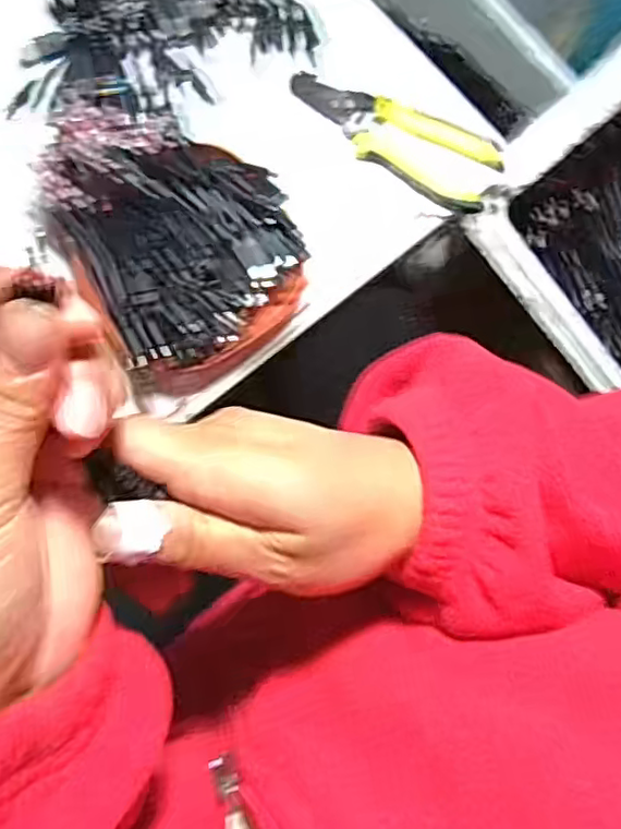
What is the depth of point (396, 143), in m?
0.48
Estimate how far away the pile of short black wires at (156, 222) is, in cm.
43.0
